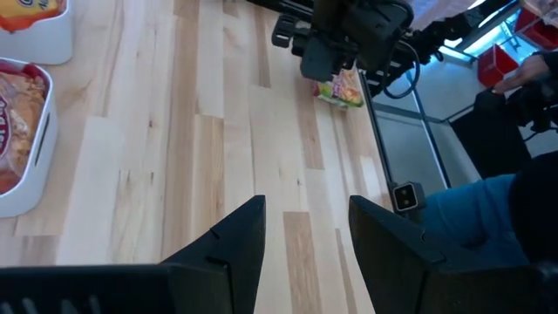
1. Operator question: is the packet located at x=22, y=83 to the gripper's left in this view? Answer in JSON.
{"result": true}
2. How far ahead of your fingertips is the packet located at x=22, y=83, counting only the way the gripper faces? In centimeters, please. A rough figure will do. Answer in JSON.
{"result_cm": 17}
